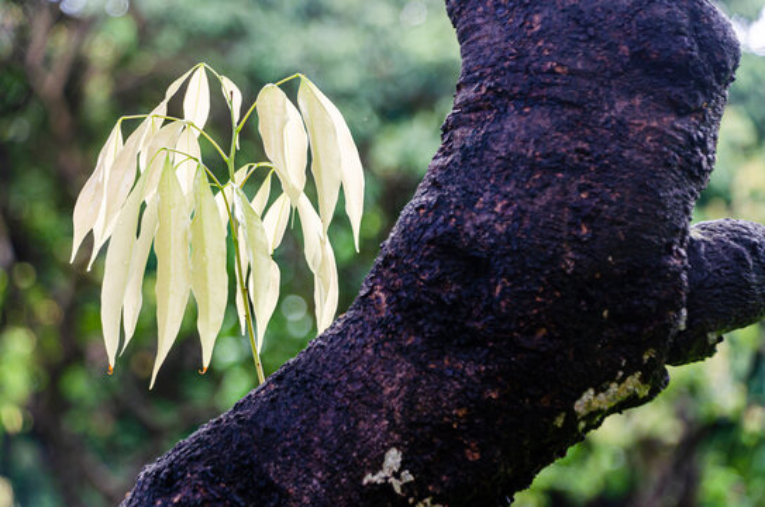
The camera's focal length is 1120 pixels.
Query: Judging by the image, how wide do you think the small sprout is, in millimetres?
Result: I'd say 195 millimeters.
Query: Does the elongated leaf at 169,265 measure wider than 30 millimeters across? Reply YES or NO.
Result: NO
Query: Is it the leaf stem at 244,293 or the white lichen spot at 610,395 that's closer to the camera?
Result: The white lichen spot, it seems.
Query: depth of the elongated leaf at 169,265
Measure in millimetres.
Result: Around 698 millimeters.
